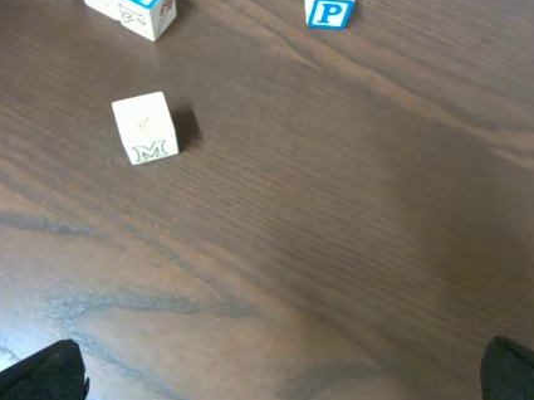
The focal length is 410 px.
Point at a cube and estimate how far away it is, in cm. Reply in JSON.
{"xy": [138, 19], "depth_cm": 27.4}
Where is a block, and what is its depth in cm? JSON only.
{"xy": [142, 113], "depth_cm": 23.9}
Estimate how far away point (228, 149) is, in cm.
27.2
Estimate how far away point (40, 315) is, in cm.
22.7
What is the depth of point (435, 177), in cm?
28.9
